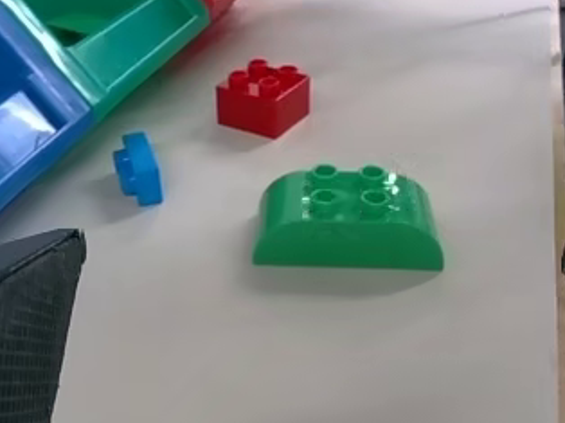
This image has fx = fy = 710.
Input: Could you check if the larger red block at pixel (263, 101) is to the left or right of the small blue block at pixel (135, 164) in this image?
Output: right
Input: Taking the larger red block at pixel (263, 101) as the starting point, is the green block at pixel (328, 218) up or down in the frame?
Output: down
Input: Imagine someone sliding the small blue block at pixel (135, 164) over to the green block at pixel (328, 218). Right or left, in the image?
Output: right
